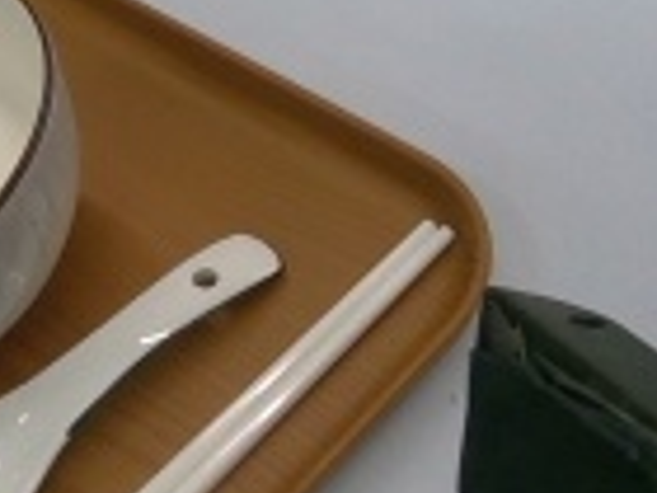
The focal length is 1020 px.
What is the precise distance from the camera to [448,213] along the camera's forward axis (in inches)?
10.07

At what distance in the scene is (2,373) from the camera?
24.7 cm

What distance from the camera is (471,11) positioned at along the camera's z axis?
0.30 meters

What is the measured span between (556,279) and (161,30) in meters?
0.13

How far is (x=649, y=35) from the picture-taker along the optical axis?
0.29 metres

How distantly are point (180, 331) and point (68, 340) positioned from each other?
0.03 metres

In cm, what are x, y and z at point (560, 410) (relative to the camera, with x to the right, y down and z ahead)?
(1.8, 1.3, 8.8)

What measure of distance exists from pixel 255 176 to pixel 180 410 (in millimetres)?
69

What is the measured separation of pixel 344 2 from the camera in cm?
31.2

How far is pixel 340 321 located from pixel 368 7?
0.11 meters

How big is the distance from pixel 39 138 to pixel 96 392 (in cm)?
6.2

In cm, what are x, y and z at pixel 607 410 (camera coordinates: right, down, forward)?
(2.1, 1.3, 8.4)

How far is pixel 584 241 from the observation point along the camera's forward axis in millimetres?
256

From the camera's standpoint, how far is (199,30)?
1.029 feet

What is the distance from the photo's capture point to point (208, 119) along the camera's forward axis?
28.8cm

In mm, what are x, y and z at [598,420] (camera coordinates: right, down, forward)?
(20, 14, 85)

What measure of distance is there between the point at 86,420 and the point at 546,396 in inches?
6.51

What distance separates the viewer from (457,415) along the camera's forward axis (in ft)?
0.76

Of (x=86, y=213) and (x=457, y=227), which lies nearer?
(x=457, y=227)
